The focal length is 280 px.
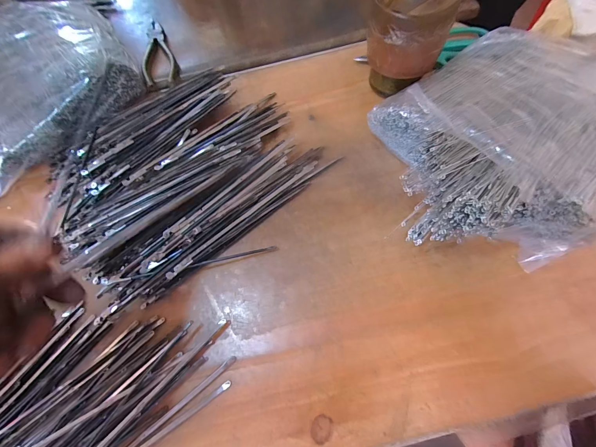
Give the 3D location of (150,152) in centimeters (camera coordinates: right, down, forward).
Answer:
(-17.5, -8.4, 33.2)

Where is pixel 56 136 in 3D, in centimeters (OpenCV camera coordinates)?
(-30.6, -11.1, 35.6)

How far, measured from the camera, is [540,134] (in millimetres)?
245

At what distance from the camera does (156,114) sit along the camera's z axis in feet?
1.181

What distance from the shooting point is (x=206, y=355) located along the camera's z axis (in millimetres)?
261

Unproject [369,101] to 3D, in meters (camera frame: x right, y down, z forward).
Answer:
(0.094, -0.161, 0.369)

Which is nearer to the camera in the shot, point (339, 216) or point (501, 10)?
point (339, 216)

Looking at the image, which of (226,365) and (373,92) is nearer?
(226,365)

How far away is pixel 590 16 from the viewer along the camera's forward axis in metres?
0.338

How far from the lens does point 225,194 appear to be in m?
0.307

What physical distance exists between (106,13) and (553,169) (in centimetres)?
70.5

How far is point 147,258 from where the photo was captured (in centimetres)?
27.8

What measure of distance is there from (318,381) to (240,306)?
100 millimetres

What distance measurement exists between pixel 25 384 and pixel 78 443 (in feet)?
0.269

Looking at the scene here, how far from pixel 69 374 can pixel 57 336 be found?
40mm

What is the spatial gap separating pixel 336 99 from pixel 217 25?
0.825 ft

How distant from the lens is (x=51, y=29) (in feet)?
1.258

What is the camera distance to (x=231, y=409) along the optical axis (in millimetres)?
245

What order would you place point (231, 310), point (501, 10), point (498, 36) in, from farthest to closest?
point (501, 10) > point (498, 36) > point (231, 310)

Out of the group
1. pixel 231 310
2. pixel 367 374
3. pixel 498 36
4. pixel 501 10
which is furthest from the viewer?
pixel 501 10

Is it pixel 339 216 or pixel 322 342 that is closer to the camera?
pixel 322 342

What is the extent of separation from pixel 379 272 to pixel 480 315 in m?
0.099

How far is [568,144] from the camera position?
0.785 feet
